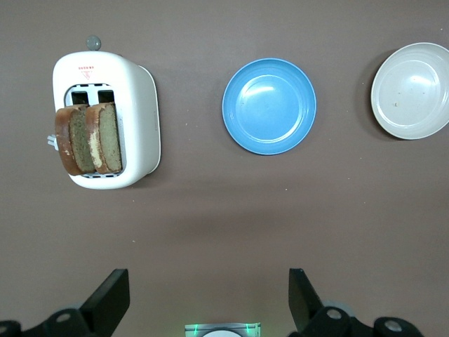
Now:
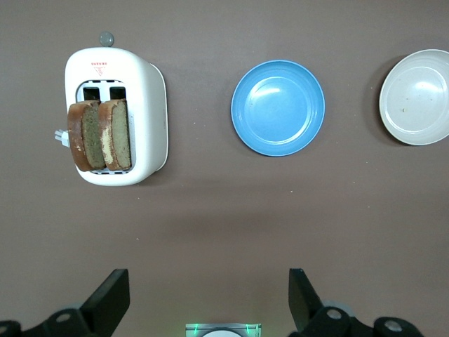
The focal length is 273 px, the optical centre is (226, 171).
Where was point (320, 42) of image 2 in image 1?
[309, 39]
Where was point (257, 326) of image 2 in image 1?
[257, 325]
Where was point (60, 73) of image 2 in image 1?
[48, 78]
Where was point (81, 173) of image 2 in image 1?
[71, 177]
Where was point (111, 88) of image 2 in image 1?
[99, 92]
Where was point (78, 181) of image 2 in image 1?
[72, 185]
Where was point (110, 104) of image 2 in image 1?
[97, 107]
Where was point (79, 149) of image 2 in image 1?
[68, 154]
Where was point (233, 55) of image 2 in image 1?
[223, 54]
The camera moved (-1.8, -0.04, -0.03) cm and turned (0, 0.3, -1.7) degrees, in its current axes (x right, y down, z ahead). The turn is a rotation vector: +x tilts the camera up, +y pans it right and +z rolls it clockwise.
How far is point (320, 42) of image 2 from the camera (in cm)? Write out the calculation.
Same point in image 1: (309, 39)
Lens distortion: small
With the camera's turn undone = (309, 39) rotated by (0, -0.3, 1.7) degrees = (311, 42)
Parallax in x = 311 - 320 = -9 px, too small to triangulate
Depth by eye ≈ 56.7 cm
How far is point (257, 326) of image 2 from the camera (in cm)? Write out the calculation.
Same point in image 1: (257, 325)
Lens distortion: small
With the camera's turn undone = (257, 325) rotated by (0, -0.3, 1.7) degrees = (251, 326)
Parallax in x = 251 - 257 = -6 px, too small to triangulate
Depth by eye ≈ 70.3 cm
